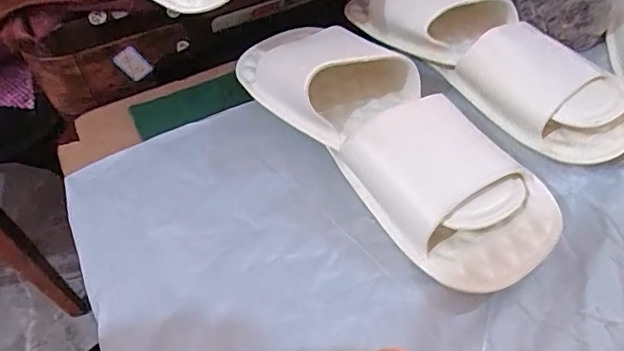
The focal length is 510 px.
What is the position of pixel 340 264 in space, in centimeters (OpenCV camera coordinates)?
(1.9, 6.1, 34.9)

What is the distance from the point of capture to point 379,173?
13.50 inches

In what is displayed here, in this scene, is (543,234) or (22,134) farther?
(22,134)

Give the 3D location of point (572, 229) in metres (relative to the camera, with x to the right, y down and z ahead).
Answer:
(0.181, 0.038, 0.357)

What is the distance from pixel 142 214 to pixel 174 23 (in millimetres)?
182

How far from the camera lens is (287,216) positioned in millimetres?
377

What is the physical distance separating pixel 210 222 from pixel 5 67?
54.9 centimetres

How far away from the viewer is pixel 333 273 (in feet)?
1.133

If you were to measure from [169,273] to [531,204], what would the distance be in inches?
9.93

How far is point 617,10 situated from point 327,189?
1.173ft

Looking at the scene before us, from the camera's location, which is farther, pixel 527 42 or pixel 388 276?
pixel 527 42

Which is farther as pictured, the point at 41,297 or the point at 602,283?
the point at 41,297

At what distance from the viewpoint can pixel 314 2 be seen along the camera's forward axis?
0.522 metres

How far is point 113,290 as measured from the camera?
34.1cm

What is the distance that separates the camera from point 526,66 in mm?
409

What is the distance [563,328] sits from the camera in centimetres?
31.4

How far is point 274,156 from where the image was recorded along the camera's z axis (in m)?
0.413

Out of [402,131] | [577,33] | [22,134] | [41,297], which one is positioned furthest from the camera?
[41,297]

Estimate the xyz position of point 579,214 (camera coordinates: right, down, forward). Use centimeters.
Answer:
(19.1, 2.8, 36.7)

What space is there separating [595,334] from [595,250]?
0.200ft

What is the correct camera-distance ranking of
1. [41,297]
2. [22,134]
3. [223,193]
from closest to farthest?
[223,193] < [22,134] < [41,297]

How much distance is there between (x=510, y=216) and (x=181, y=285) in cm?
22.6

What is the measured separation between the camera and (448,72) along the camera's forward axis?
450 millimetres
